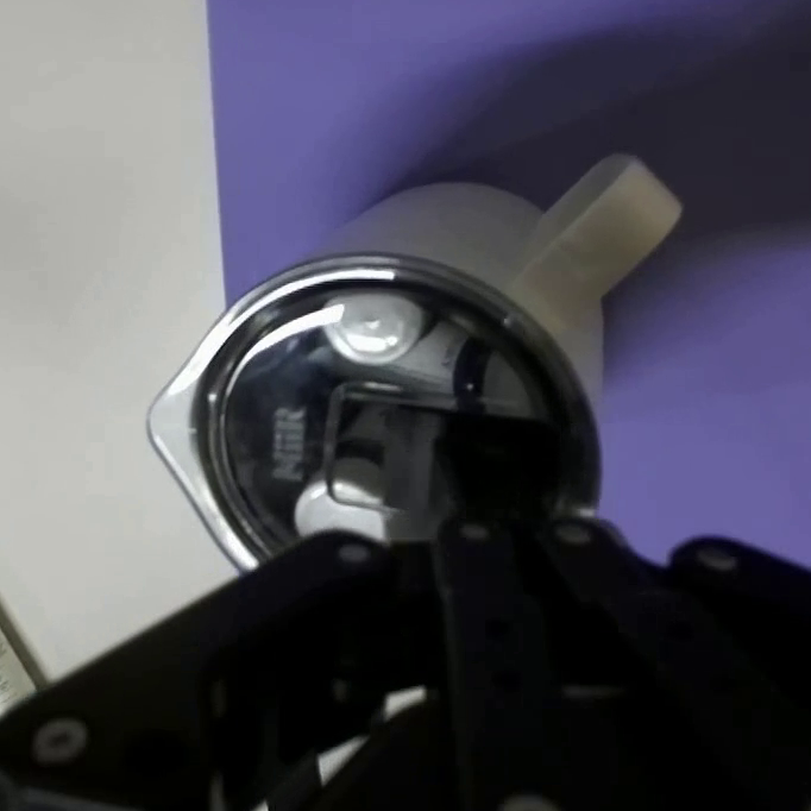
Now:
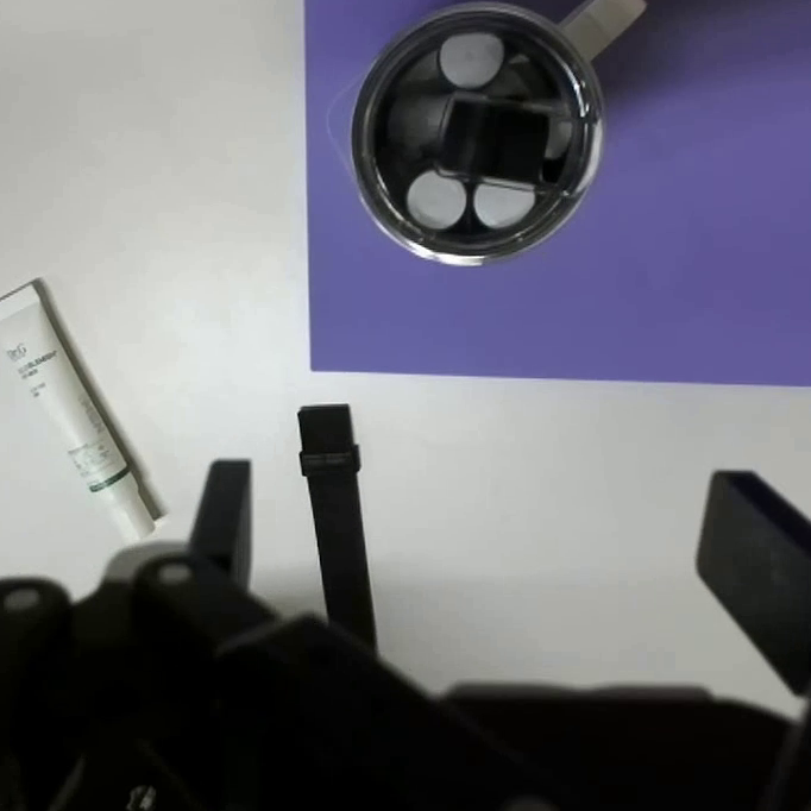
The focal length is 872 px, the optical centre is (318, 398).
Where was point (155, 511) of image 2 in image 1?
hidden
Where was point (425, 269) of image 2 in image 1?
hidden
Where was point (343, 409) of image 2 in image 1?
hidden
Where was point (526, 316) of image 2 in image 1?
hidden
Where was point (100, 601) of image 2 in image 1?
on the gripper
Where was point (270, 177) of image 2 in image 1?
hidden
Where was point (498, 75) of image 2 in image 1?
[420, 357]
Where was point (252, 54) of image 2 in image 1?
[152, 214]
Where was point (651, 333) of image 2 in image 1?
hidden
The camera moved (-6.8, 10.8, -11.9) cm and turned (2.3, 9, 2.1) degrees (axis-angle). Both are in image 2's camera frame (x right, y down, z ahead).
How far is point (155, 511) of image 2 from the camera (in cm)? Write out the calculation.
Match in image 1: hidden, so can't triangulate
Depth by eye ≈ 47.4 cm
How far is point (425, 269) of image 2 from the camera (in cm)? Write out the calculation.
Match in image 1: hidden, so can't triangulate
Depth by eye ≈ 40.8 cm
